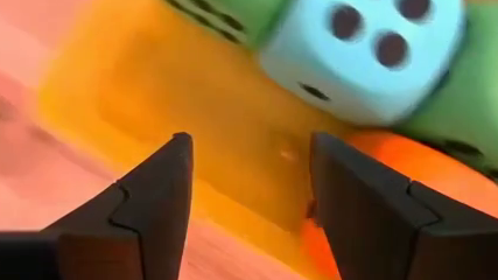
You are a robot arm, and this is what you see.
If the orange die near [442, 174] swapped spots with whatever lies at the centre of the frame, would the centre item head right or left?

right

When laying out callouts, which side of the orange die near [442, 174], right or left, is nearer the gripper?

left

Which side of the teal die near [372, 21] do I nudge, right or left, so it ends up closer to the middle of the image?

right

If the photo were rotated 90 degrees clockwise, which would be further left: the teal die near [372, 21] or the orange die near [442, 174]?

the orange die

